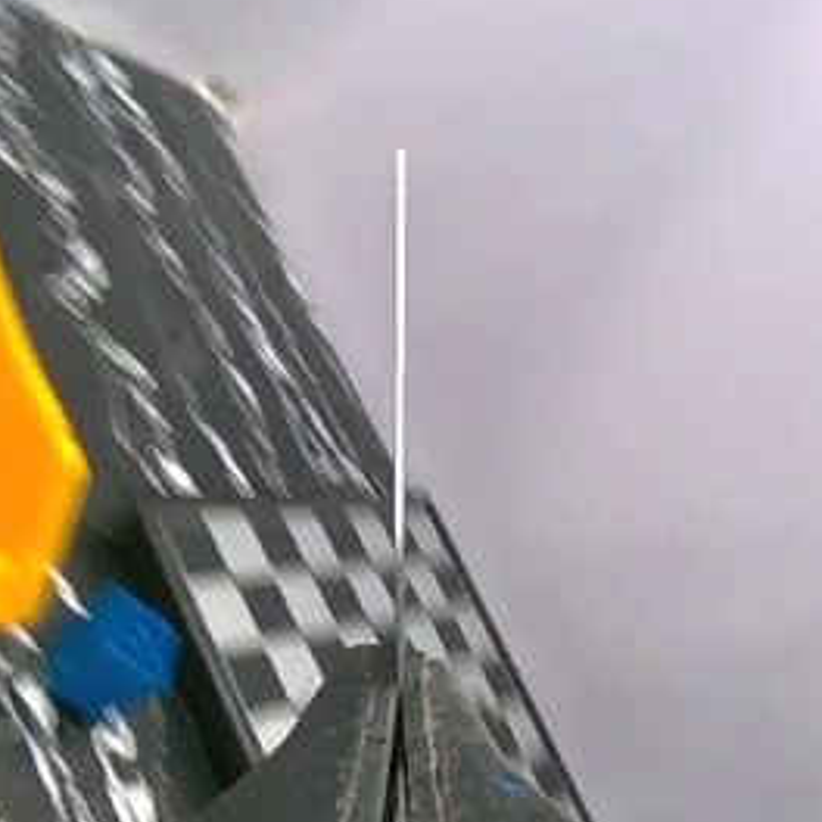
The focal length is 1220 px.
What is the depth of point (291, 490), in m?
0.744
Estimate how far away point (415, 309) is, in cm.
92.1
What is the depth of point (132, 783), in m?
0.510
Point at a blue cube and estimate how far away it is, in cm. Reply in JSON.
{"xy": [113, 661], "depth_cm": 48.1}
